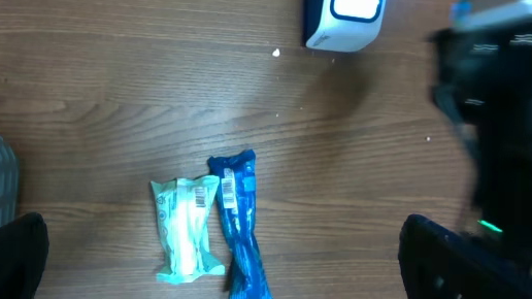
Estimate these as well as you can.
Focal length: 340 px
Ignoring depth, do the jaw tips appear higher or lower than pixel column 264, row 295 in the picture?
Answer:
Higher.
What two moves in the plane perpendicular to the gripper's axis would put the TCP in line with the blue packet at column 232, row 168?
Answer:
Right: 1.7 centimeters, then down: 17.5 centimeters.
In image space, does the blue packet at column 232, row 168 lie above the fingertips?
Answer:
Yes.
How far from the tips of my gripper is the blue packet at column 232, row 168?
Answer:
About 33.1 centimeters.
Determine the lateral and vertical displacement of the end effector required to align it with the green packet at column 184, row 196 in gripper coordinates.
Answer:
Left: 4.2 centimeters, then down: 18.9 centimeters.
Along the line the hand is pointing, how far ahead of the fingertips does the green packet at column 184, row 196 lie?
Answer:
About 24.3 centimeters.
